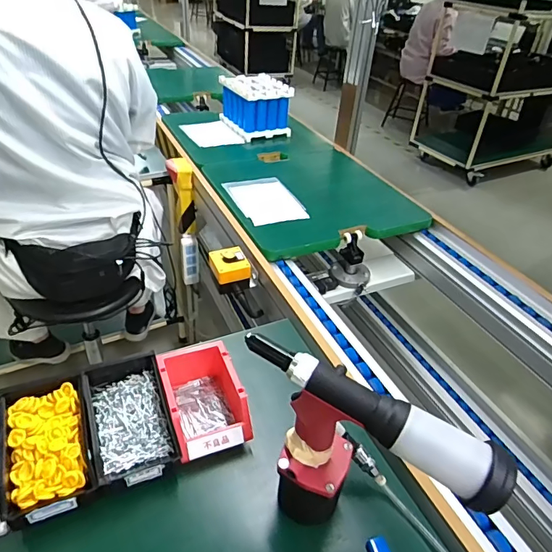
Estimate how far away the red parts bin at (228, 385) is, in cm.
66.6
